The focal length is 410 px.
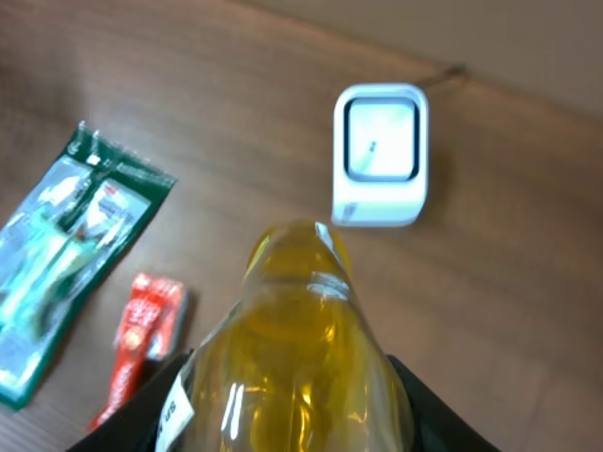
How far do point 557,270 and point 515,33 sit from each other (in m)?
0.25

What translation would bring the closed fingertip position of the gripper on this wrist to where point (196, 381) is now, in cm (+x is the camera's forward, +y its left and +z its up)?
(-0.7, 1.9, 0.1)

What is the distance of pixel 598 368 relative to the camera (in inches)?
15.99

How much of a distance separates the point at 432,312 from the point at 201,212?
27.0 cm

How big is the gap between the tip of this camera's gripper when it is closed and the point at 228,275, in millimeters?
351

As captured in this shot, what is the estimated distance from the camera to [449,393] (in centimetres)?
40.2

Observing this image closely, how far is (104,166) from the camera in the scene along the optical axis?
0.46 m

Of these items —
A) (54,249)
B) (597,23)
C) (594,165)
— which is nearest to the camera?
(597,23)

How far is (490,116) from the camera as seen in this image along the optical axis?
0.48 m

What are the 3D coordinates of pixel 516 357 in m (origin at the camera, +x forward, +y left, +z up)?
(0.410, -0.213, -0.130)

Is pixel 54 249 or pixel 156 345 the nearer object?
pixel 156 345

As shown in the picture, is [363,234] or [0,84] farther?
[0,84]

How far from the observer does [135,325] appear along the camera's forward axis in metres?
0.39

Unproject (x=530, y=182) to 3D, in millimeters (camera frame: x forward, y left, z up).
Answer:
(458, -254, 48)

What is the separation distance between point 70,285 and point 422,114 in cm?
39.7

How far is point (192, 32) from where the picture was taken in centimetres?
52.2

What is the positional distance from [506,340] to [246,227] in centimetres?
29.2

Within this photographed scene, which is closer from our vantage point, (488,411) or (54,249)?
(488,411)

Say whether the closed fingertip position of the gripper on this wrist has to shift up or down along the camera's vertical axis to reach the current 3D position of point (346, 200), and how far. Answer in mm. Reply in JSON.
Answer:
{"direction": "up", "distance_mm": 60}

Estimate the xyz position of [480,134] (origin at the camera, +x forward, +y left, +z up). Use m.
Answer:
(0.475, -0.206, 0.105)

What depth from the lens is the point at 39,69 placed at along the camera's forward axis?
51.2 centimetres

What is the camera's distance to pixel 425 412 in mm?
67

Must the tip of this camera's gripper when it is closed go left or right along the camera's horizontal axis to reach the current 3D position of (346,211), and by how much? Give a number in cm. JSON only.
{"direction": "right", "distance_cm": 4.9}

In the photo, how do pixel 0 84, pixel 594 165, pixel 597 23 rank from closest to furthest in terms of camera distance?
pixel 597 23 < pixel 594 165 < pixel 0 84

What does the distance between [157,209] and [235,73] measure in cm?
19.5

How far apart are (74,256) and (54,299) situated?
4.8cm

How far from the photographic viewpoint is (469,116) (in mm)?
481
